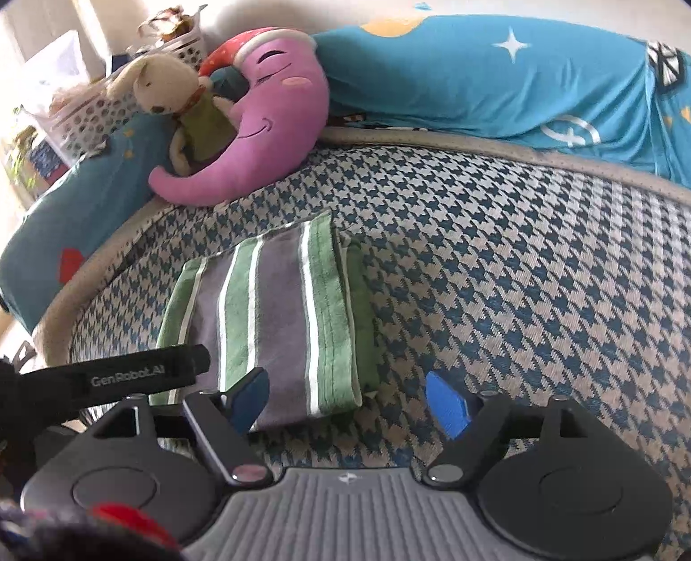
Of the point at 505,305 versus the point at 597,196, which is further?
the point at 597,196

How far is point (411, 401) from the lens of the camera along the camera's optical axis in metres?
0.212

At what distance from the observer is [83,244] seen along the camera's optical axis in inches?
16.17

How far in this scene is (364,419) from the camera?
0.693 feet

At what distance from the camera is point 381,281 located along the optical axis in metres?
0.289

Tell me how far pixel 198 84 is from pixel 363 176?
1.090ft

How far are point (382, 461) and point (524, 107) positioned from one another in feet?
1.339

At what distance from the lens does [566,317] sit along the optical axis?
21.4 cm

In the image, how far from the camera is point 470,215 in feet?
1.015

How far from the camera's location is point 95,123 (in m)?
0.433

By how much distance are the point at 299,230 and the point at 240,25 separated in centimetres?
59.3

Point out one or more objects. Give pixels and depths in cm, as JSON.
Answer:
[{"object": "bed cover", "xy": [522, 277], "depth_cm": 24.8}, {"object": "teal pillow", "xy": [500, 75], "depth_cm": 32.8}]

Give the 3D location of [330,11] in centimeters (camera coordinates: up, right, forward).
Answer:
(47.3, -2.7, 45.0)

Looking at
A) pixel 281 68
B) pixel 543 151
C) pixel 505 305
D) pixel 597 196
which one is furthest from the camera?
pixel 281 68

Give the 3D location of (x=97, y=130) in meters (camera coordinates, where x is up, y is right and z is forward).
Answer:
(0.280, -0.448, 0.443)

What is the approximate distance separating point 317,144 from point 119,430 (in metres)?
0.499

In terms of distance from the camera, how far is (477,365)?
215 millimetres

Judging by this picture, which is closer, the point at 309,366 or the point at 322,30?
the point at 309,366
